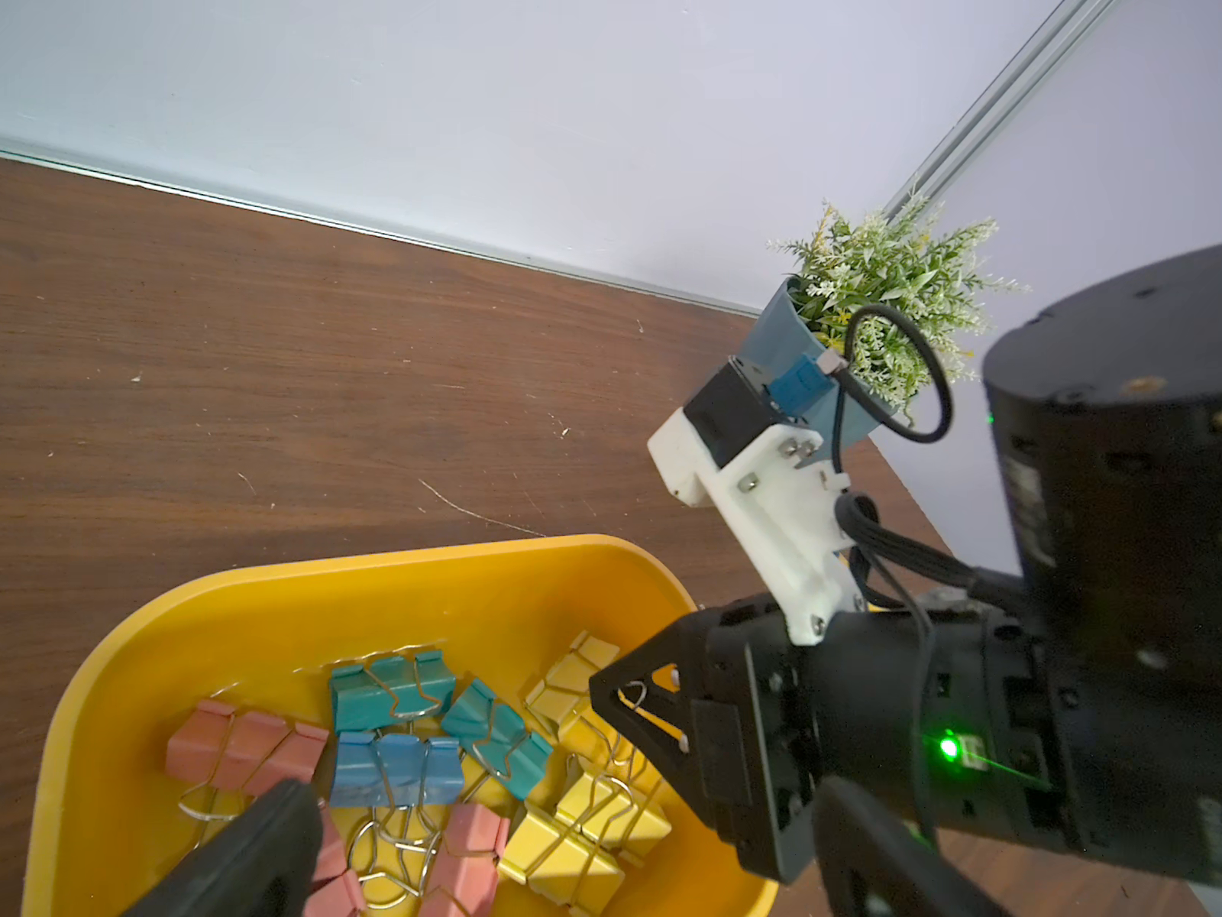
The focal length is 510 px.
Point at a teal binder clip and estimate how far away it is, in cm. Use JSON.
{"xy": [509, 750], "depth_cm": 23.9}
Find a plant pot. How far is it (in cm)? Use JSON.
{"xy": [780, 341], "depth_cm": 39.8}
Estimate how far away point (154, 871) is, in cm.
18.0
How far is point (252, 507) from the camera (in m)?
0.266
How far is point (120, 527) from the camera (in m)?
0.235
